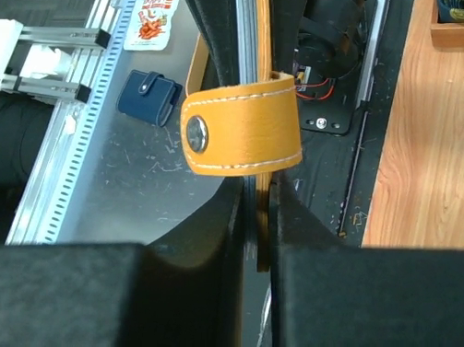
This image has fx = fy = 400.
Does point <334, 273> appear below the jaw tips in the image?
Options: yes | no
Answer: yes
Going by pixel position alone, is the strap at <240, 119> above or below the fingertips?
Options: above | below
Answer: above
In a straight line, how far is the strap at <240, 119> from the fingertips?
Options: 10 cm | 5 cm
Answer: 5 cm
